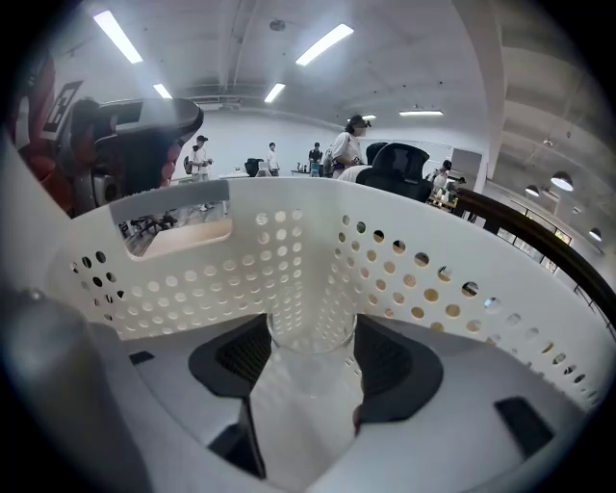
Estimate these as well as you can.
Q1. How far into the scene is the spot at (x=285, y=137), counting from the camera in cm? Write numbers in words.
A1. four hundred eighty-six centimetres

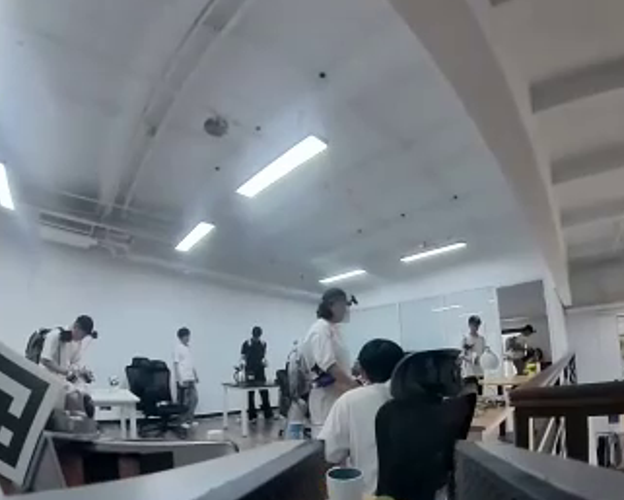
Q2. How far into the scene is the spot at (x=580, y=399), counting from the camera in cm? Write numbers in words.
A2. forty-six centimetres

